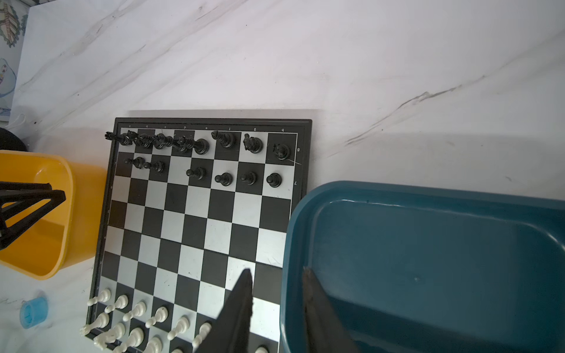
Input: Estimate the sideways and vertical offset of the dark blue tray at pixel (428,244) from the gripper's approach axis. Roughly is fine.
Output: 15 centimetres right, 6 centimetres down
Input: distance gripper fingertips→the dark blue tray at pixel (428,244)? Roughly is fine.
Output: 18 centimetres
